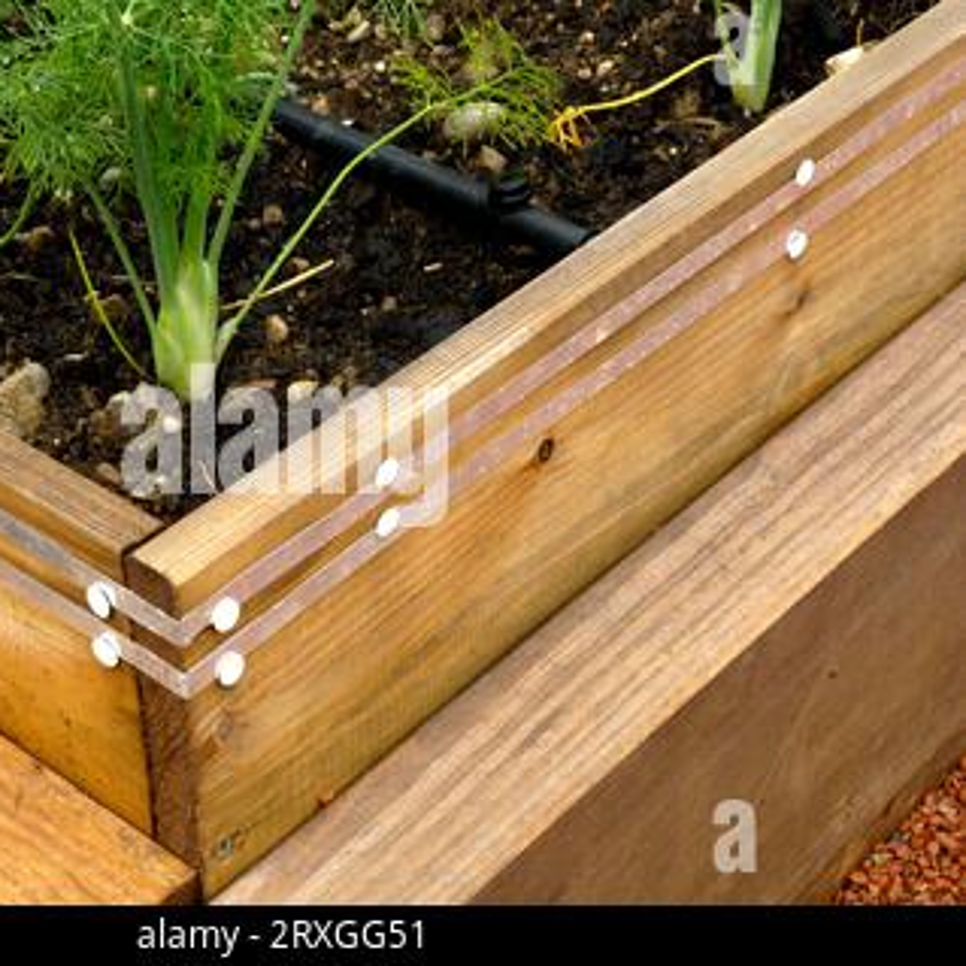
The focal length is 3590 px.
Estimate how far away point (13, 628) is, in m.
1.80
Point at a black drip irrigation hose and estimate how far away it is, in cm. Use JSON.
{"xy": [437, 183], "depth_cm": 209.2}
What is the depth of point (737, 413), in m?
1.98
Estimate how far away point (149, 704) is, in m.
1.74
